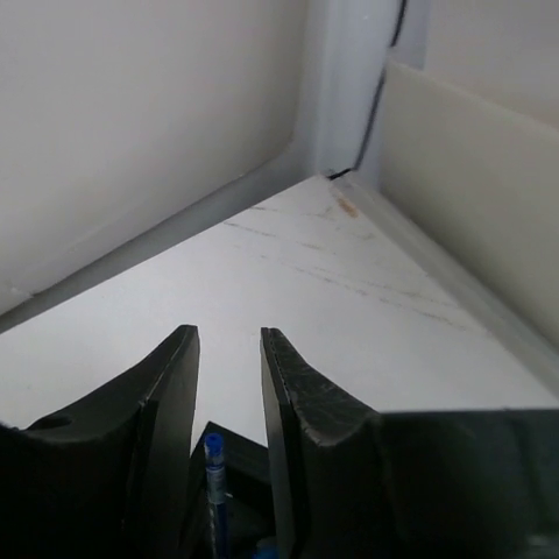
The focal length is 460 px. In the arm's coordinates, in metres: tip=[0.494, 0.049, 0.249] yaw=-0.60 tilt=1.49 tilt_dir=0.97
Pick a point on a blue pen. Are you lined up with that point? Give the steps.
Blue pen: at (214, 441)
Spot straight below the gripper: (228, 430)
Gap right in the picture ≈ -0.006 m
Gap up in the picture ≈ -0.009 m
Picture right, in the arm's axes = (cos(yaw), sin(yaw)) = (cos(-0.60), sin(-0.60)) = (0.825, -0.565)
Picture up, in the arm's axes = (-sin(yaw), cos(yaw)) = (0.565, 0.825)
Move = gap right × picture right + gap up × picture up = -0.006 × (0.825, -0.565) + (-0.009) × (0.565, 0.825) = (-0.010, -0.004) m
Goal = tip + move = (0.494, 0.049) + (-0.010, -0.004) = (0.484, 0.045) m
Length of the move = √((-0.010)² + (-0.004)²) = 0.011 m
Lined up (within 0.02 m)? 0.011 < 0.02, so yes
